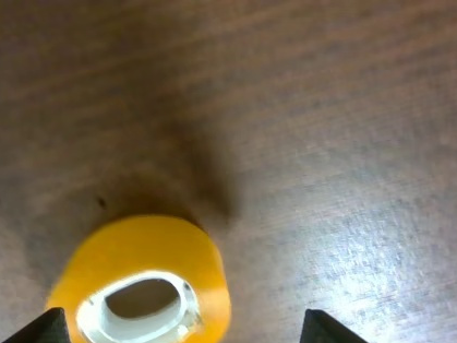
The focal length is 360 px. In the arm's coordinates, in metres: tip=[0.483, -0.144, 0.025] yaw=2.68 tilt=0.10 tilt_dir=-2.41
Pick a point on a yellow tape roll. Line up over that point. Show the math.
Yellow tape roll: at (145, 247)
Where the gripper would land: (185, 297)
Offset right in the picture ~ -0.012 m
Offset up in the picture ~ 0.015 m
Picture right, in the arm's axes = (cos(yaw), sin(yaw)) = (cos(2.68), sin(2.68)) = (-0.895, 0.445)
Picture up, in the arm's axes = (-sin(yaw), cos(yaw)) = (-0.445, -0.895)
Move = offset right * picture right + offset up * picture up = -0.012 * (-0.895, 0.445) + 0.015 * (-0.445, -0.895) = (0.004, -0.019) m
Goal = tip + move = (0.483, -0.144) + (0.004, -0.019) = (0.487, -0.163) m
Length of the move = sqrt(0.004**2 + (-0.019)**2) = 0.019 m
Lined up before the move (within 0.02 m)? 0.019 < 0.02, so yes
